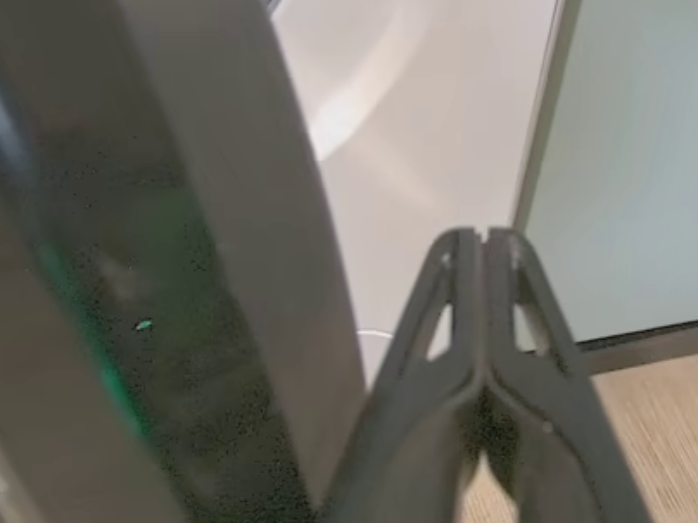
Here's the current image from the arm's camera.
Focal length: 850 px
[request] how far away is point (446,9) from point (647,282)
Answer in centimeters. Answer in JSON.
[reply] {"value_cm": 32.8}
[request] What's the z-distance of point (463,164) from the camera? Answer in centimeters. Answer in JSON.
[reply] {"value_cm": 51.4}
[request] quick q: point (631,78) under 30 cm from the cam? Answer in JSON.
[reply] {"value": false}
